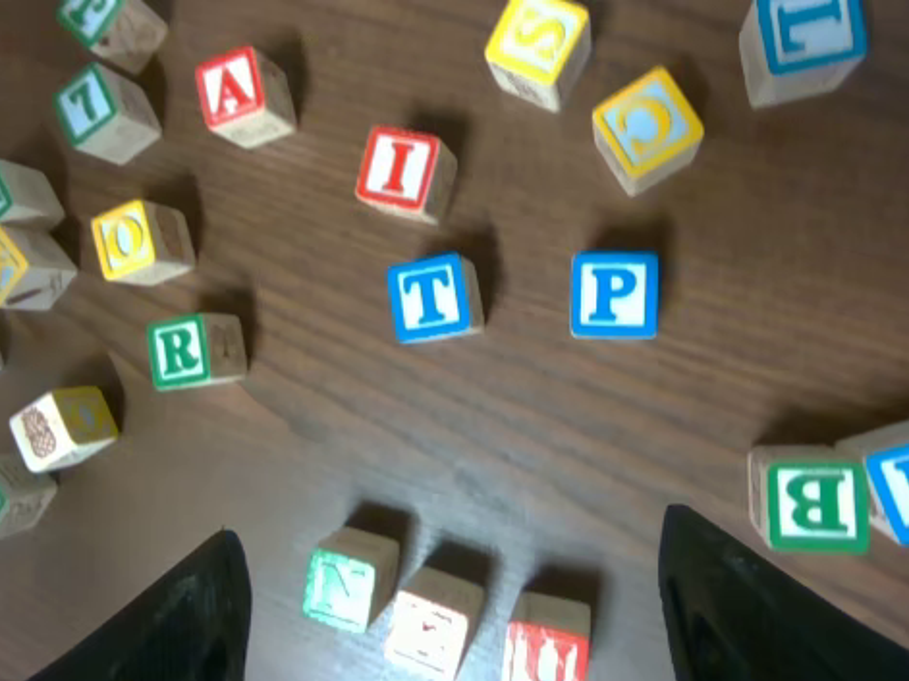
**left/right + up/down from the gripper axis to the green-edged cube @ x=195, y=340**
left: 10.5 cm and down: 4.0 cm

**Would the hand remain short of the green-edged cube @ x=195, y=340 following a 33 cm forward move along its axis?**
no

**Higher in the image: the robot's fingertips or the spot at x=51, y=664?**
the robot's fingertips

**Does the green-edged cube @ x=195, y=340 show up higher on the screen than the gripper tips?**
yes

